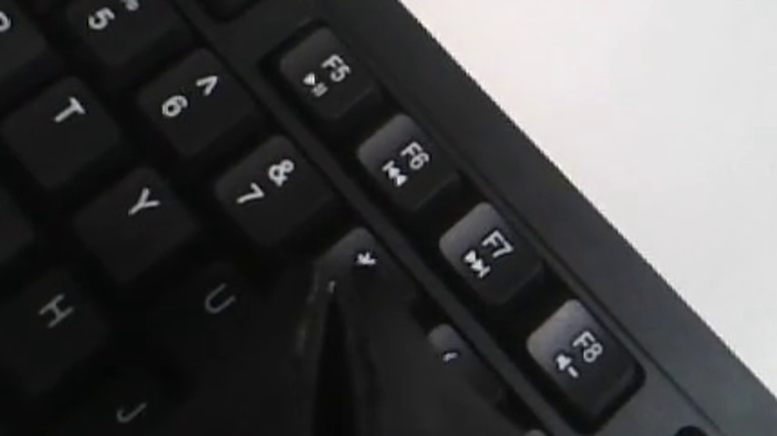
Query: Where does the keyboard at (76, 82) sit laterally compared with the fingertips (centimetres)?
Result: Just about 3.9 cm left.
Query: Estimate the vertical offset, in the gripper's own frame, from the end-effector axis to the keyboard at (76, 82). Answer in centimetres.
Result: It's 3.1 cm up in the gripper's frame.
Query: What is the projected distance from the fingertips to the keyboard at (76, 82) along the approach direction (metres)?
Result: Roughly 0.034 m ahead of the tips.
